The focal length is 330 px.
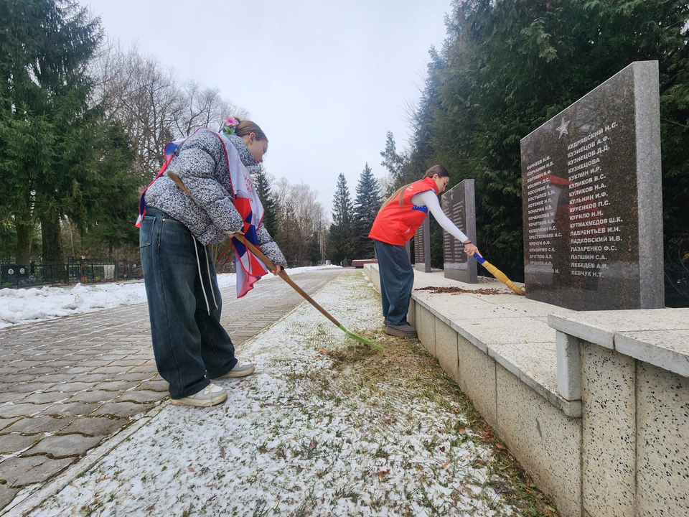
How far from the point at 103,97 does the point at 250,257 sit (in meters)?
14.0

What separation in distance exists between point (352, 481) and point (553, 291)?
285 cm

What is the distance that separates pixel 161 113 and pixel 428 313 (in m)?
21.9

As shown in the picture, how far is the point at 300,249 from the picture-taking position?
44125 millimetres

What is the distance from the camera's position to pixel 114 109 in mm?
16844

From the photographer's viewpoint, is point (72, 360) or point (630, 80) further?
point (72, 360)

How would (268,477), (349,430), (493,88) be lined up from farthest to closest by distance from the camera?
(493,88)
(349,430)
(268,477)

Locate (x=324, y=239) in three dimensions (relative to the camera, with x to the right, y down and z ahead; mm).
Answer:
(-3393, -3270, 56875)

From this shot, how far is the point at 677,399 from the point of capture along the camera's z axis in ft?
2.50

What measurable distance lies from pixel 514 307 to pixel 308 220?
160 ft

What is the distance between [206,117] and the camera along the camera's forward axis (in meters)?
21.6

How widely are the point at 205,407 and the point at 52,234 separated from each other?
15.5m

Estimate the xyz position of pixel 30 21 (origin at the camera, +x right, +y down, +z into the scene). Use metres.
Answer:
(-10.16, -7.65, 10.70)

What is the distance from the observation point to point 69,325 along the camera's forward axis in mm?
4648

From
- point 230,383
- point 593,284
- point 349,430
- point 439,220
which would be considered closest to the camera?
point 349,430

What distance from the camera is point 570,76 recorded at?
221 inches

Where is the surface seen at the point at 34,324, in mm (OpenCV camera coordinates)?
(-4468, 945, 4762)

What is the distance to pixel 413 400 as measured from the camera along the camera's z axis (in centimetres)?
195

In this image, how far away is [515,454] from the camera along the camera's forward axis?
4.58 feet

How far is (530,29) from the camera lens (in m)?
5.14

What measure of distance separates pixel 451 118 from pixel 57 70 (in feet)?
45.9

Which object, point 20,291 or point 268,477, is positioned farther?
point 20,291

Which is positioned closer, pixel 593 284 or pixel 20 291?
pixel 593 284
